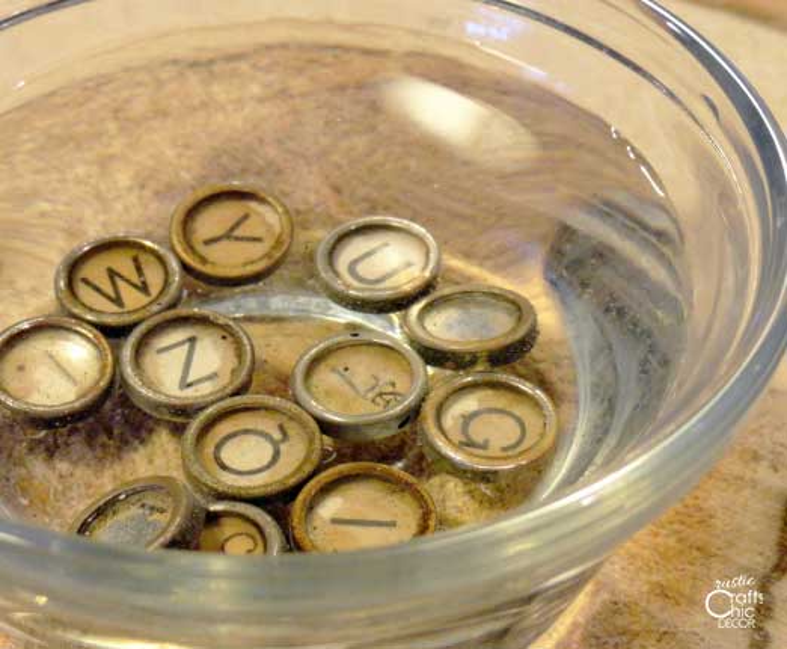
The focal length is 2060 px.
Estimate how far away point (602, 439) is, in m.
0.218
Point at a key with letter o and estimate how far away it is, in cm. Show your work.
Position in the image: (251, 447)
Endpoints: (183, 458), (321, 438)
Apparent size = sqrt((321 - 183)^2 + (458 - 438)^2) = 139 px
Physical size ≈ 1.5 cm
Distance = focal length * physical size / apparent size = 2060 * 1.5 / 139 = 22.2 cm
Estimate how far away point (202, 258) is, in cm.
24.9
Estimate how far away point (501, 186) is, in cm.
25.0
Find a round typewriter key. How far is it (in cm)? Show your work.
Position in the image: (361, 509)
Endpoints: (291, 516), (431, 501)
Apparent size = sqrt((431 - 291)^2 + (516 - 501)^2) = 141 px
Physical size ≈ 1.5 cm
Distance = focal length * physical size / apparent size = 2060 * 1.5 / 141 = 21.9 cm
